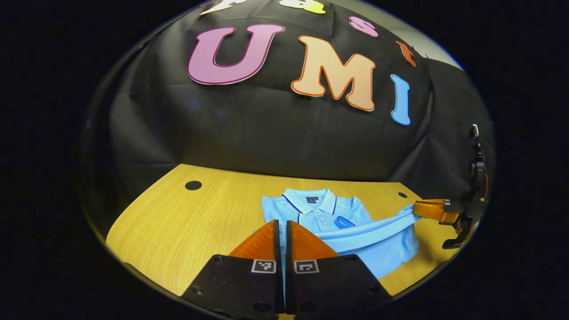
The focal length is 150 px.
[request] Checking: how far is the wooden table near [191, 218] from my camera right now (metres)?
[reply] 0.240m
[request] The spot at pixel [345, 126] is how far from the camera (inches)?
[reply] 17.6in
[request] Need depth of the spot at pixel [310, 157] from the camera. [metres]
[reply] 0.486m
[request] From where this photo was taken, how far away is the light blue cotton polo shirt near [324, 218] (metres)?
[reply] 0.320m
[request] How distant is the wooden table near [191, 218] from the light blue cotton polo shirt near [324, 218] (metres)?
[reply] 0.313m
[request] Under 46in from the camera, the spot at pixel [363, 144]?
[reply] Yes
